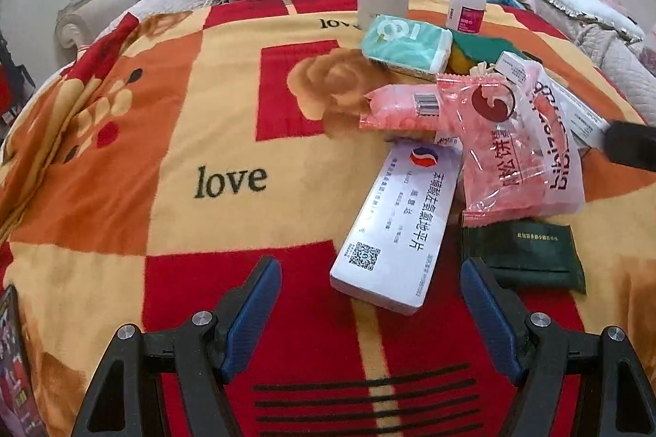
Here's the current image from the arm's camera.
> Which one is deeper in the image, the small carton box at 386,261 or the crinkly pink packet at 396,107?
the crinkly pink packet
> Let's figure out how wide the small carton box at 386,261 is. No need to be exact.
roughly 4 cm
